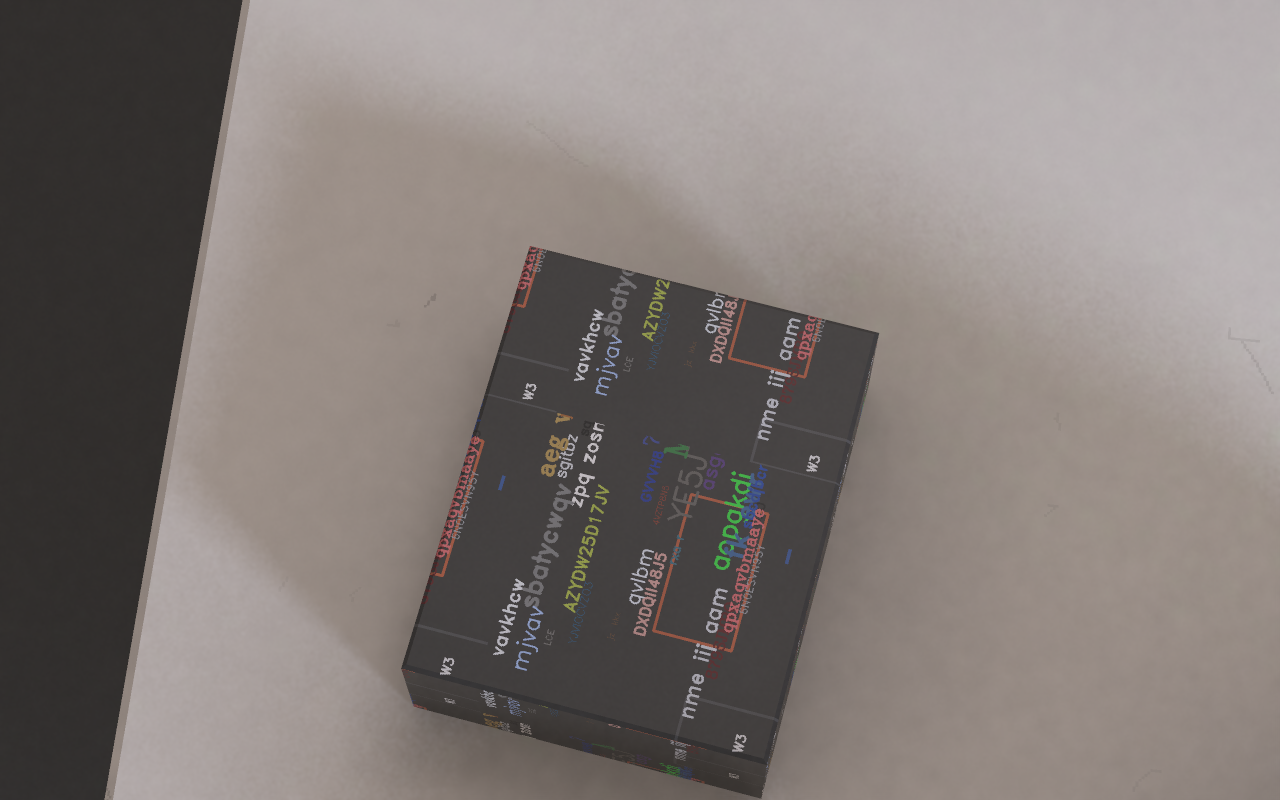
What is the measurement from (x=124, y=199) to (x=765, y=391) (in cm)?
112.3

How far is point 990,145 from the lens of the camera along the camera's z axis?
59.0 centimetres

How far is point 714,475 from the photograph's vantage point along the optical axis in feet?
1.757

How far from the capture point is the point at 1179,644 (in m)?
0.556

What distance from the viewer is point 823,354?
1.782 ft

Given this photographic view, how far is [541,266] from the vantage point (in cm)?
54.9

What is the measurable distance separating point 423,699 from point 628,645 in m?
0.044

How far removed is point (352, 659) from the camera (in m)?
0.556

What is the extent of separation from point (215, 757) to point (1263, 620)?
19.7cm

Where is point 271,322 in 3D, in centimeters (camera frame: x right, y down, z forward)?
(-7.2, -1.5, 57.8)

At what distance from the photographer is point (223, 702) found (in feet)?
1.816

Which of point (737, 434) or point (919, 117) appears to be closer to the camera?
point (737, 434)

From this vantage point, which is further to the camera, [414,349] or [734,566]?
[414,349]

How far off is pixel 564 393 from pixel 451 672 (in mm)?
56

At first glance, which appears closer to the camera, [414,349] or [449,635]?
[449,635]

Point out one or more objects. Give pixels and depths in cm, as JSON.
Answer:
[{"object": "box", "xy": [641, 521], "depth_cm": 53.3}]

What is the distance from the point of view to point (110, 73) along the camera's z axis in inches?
64.64

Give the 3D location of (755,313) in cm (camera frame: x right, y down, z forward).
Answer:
(2.1, -1.6, 54.6)
